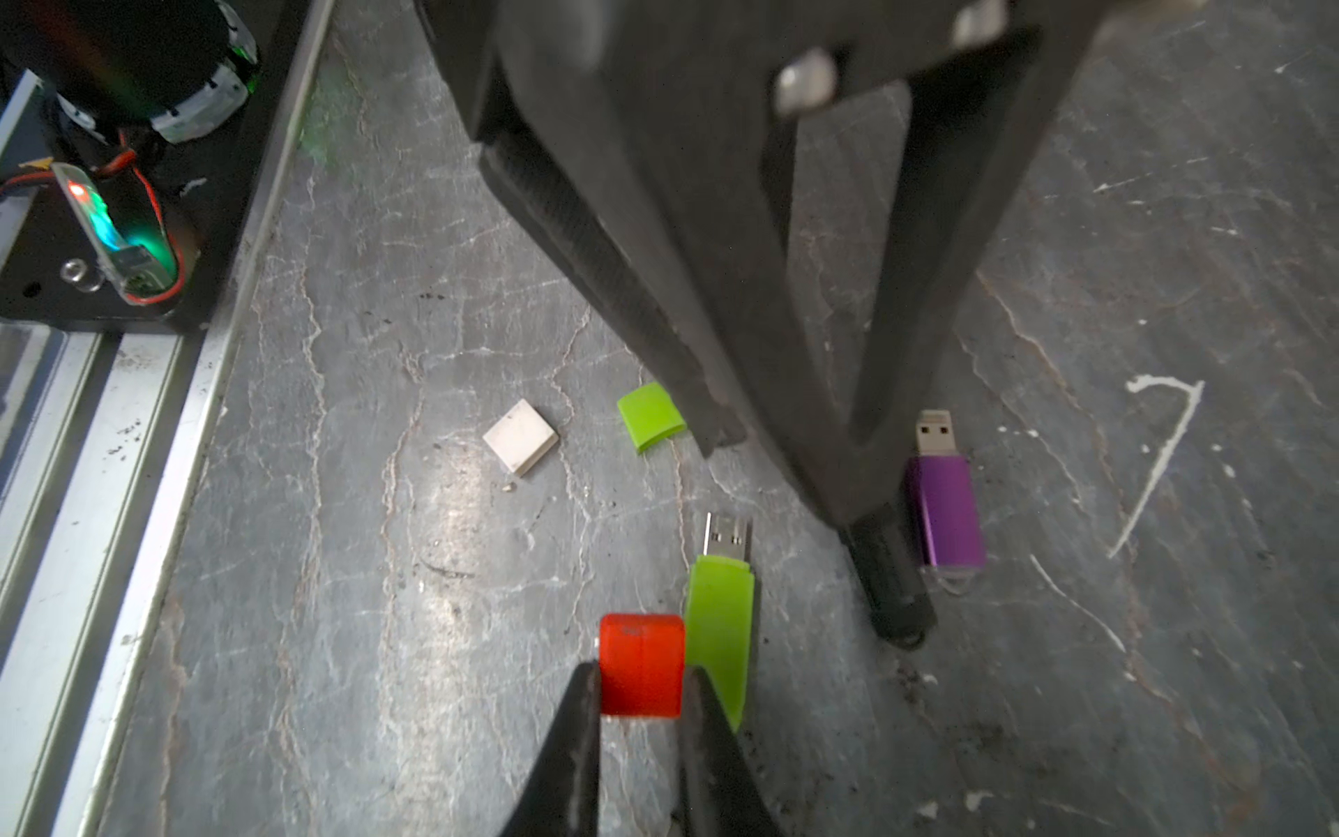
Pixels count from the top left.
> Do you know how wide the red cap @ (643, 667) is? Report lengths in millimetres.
The red cap @ (643, 667): about 17 mm.
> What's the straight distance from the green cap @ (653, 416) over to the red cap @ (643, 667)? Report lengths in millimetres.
roughly 75 mm
